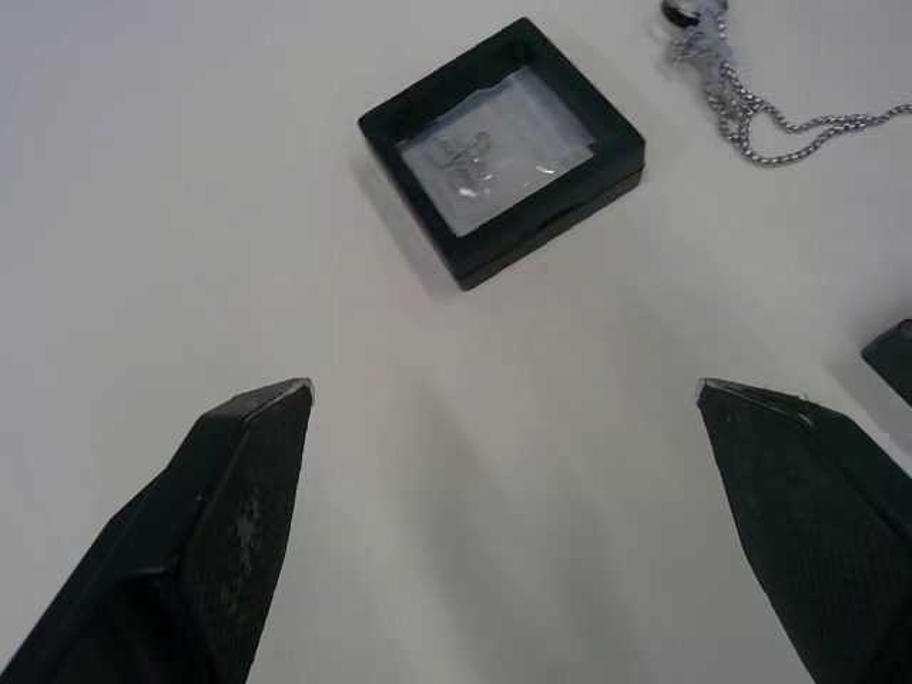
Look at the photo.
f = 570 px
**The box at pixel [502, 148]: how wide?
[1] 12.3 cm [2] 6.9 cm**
2

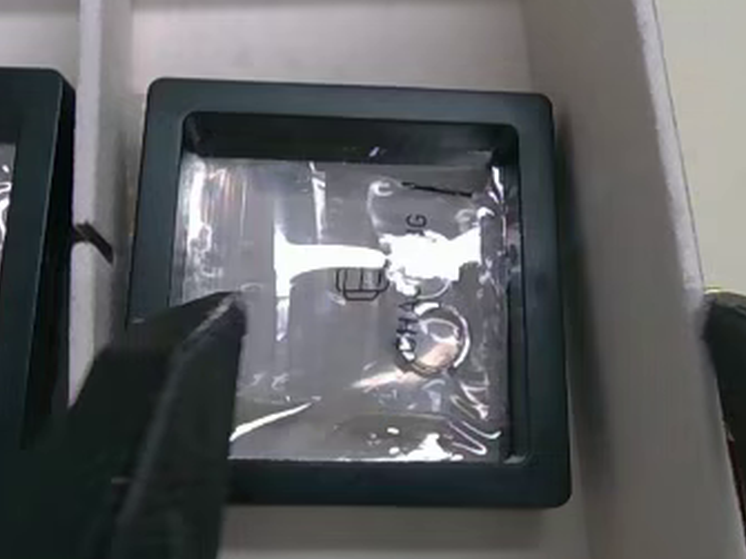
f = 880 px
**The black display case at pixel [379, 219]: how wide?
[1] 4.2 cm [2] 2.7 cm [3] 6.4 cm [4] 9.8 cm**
3

